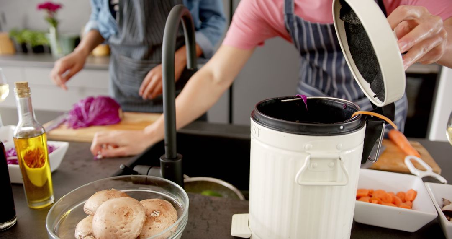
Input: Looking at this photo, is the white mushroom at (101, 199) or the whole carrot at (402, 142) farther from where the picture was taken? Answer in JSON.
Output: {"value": "whole carrot"}
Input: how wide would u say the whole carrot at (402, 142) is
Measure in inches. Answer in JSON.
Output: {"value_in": 1.2}
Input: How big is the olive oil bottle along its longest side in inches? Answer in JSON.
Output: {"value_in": 9.0}
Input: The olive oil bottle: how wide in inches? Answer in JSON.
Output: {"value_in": 2.1}
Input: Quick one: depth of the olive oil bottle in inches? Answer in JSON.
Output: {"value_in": 31.0}
